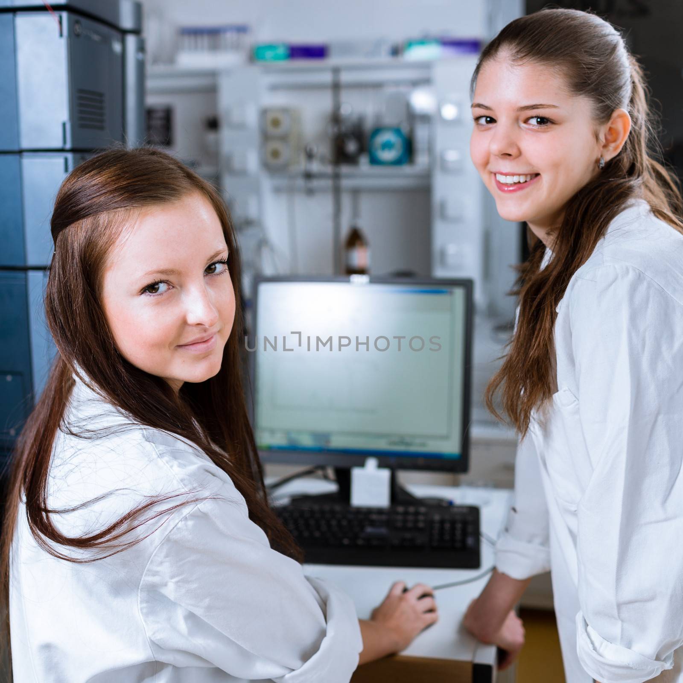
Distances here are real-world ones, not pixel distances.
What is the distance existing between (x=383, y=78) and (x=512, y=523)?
2.49 m

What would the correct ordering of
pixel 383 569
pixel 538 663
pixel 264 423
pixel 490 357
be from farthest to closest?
pixel 490 357 → pixel 538 663 → pixel 264 423 → pixel 383 569

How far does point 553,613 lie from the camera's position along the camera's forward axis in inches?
81.5

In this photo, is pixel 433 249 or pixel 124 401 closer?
pixel 124 401

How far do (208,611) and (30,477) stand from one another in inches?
9.5

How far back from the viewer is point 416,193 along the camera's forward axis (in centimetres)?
327

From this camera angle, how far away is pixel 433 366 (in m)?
1.33

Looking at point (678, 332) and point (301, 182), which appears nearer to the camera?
point (678, 332)

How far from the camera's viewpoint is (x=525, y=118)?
2.86 ft

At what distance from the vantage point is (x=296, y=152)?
318cm

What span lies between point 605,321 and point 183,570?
479mm

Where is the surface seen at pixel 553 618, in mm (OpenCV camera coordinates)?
(609, 797, 2074)

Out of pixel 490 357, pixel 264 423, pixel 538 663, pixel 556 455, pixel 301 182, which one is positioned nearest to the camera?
pixel 556 455

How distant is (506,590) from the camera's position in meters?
1.03

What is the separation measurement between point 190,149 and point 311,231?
663mm

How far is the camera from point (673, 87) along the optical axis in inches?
102

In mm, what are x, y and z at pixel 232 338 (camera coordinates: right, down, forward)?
(-149, -4, 980)

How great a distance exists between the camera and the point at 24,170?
3.57ft

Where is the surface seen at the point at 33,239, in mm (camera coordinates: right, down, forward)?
(-466, -154, 1089)

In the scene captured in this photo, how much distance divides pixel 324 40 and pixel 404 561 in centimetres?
273

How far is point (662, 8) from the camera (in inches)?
101

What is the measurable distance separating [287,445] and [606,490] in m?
0.76

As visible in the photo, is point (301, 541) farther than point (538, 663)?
No
